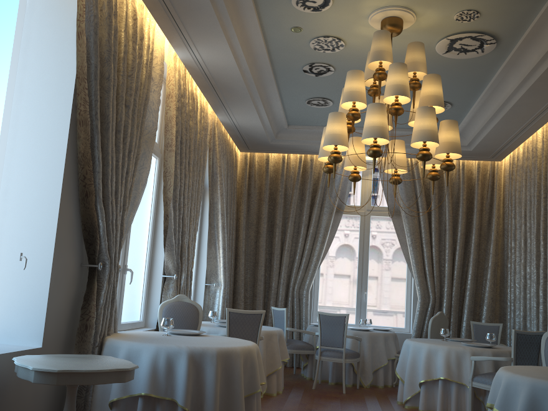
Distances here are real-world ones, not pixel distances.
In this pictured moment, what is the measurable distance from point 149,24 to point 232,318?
3.42 meters

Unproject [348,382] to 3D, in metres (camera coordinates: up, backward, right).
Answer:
(-2.70, -8.41, 1.14)

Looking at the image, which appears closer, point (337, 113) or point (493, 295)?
point (337, 113)

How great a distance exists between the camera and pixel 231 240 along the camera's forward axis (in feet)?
33.3

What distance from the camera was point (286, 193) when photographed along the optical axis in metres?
11.0

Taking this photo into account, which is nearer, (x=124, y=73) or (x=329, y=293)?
(x=124, y=73)

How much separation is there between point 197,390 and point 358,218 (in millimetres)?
13367

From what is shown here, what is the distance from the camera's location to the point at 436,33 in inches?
247

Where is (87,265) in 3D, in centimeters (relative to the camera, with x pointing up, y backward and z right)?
(-53, -483, -165)

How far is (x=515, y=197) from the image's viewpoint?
9613 millimetres

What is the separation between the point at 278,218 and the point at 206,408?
641 centimetres

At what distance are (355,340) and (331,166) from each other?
3732 millimetres

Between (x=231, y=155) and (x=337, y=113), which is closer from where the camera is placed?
(x=337, y=113)

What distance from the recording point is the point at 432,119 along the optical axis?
5.12 m

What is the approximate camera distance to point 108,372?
3.45m

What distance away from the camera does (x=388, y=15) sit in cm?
586

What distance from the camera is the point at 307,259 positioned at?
34.1ft

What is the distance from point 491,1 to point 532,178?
4228 mm

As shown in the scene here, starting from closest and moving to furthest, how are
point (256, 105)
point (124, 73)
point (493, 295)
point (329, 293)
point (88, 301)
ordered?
point (88, 301), point (124, 73), point (256, 105), point (493, 295), point (329, 293)

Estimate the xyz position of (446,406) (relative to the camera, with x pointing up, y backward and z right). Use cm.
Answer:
(-244, -670, 210)

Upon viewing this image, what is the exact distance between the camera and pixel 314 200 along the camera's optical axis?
428 inches

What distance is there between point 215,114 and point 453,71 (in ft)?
12.5

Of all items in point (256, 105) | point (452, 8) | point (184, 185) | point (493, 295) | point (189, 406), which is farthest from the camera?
point (493, 295)
